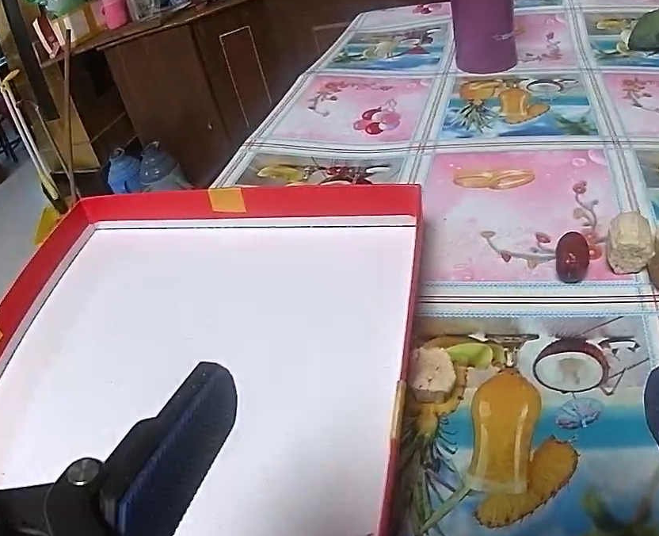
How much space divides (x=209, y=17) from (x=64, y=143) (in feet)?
3.497

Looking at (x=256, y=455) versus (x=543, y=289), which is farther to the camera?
(x=543, y=289)

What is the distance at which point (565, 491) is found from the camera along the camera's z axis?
0.512 feet

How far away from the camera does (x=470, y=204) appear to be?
0.295m

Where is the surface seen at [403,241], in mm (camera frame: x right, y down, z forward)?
(42, -15, 278)

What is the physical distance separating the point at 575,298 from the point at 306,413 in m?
0.141

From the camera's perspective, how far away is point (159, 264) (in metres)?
0.308

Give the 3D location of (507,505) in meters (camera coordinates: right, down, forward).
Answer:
(0.062, 0.092, 0.161)

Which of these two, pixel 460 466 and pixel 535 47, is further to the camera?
pixel 535 47

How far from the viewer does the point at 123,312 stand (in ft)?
0.923

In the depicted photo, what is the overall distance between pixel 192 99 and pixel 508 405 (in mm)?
1548

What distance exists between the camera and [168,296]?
284mm

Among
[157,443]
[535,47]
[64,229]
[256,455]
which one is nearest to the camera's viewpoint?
[157,443]

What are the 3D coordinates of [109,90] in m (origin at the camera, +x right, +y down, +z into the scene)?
(-1.026, -0.745, 1.941)

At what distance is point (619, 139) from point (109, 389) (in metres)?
0.371

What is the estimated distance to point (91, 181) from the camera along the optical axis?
80.55 inches

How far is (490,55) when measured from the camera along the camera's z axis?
0.424 metres

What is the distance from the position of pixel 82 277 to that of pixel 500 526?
298 mm

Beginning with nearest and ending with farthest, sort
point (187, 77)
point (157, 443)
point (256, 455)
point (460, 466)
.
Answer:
point (157, 443) < point (460, 466) < point (256, 455) < point (187, 77)

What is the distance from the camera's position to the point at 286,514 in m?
0.179

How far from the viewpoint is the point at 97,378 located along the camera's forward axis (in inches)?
9.75

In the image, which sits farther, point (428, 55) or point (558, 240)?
point (428, 55)

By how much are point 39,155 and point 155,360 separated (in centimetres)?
232.5
